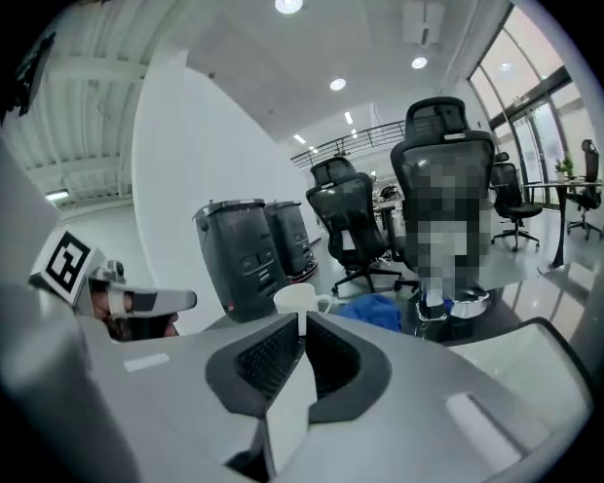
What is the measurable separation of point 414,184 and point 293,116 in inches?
239.96

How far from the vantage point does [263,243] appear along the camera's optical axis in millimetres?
1192

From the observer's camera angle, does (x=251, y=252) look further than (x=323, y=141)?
No

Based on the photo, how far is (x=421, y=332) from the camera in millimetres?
177

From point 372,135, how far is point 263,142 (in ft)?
14.795

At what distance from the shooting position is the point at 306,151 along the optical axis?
5518 millimetres

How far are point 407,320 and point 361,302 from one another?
0.098 meters

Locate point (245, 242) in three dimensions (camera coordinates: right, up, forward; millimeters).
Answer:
(-415, -11, 1053)

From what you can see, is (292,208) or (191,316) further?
(292,208)

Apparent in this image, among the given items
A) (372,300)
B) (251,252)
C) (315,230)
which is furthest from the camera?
(315,230)

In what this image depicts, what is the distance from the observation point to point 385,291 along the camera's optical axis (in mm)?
1119

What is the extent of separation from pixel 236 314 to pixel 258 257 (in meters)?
0.762

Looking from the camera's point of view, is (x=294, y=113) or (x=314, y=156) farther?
(x=314, y=156)

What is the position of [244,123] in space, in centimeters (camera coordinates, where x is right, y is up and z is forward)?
(-101.0, 204.8, 205.3)

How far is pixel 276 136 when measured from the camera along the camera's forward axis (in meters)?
5.240

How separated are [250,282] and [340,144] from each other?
603.1 cm

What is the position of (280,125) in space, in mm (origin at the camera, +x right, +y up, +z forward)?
(-866, 4515, 4814)

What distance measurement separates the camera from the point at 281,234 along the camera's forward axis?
1.683m

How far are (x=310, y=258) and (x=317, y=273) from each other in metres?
0.216

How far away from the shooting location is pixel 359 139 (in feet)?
15.672

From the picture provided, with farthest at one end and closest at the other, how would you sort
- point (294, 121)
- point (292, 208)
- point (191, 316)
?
1. point (294, 121)
2. point (292, 208)
3. point (191, 316)

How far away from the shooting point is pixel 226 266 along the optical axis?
951mm

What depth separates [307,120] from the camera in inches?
187.52
